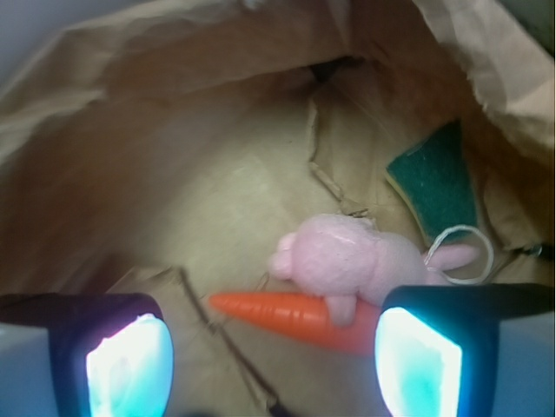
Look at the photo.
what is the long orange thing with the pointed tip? it looks like a toy carrot.
If I'm looking through this camera, how far away is the brown paper bag near 201,182? Roughly is fine. Answer in a sentence. I'd estimate 7 inches.
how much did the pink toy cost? can't tell from the photo
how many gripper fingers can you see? two
Tell me which of the pink bunny near 347,261 and the orange carrot near 278,311 is more distant from the lens. Answer in a sentence. The orange carrot sits farther back.
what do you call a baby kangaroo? a joey
